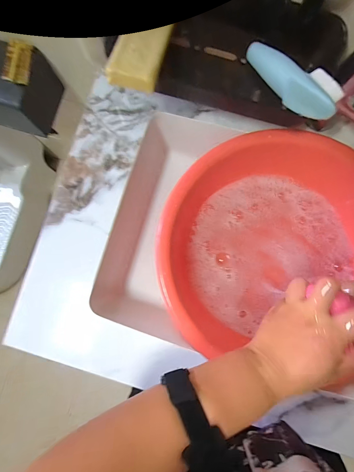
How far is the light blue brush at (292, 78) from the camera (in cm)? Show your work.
Edges: (245, 54), (342, 96)
True span parallel to the image plane ≈ 12.3 cm
Apparent span = √((342 − 245)² + (96 − 54)²) = 106 px
Focal length ≈ 270 px
Distance from the camera = focal length × true span / apparent span = 270 × 12.3 / 106 = 31.3 cm
